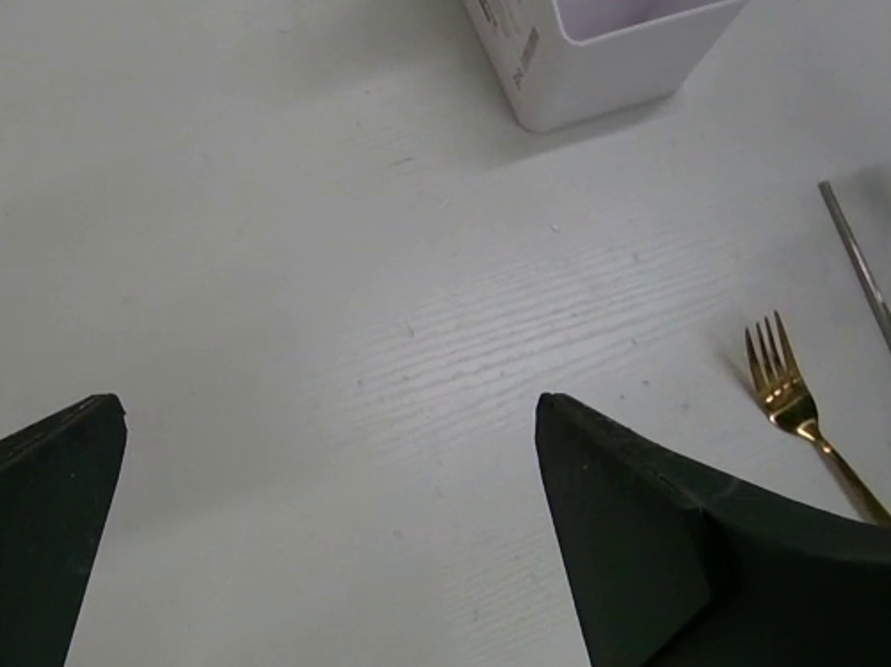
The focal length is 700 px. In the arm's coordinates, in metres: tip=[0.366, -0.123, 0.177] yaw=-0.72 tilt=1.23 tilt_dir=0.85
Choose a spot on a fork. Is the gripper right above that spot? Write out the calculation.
Fork: pixel (786, 402)
Going straight down, the gripper lands at: (338, 494)
Offset right in the picture ≈ 0.204 m
Offset up in the picture ≈ 0.038 m
Picture right, in the arm's axes = (cos(yaw), sin(yaw)) = (cos(-0.72), sin(-0.72)) = (0.752, -0.659)
Picture up, in the arm's axes = (-sin(yaw), cos(yaw)) = (0.659, 0.752)
Move = offset right * picture right + offset up * picture up = 0.204 * (0.752, -0.659) + 0.038 * (0.659, 0.752) = (0.178, -0.106) m
Goal = tip + move = (0.366, -0.123) + (0.178, -0.106) = (0.544, -0.229) m
Length of the move = sqrt(0.178^2 + (-0.106)^2) = 0.207 m
Lined up (within 0.02 m)? 0.207 >= 0.02, so no
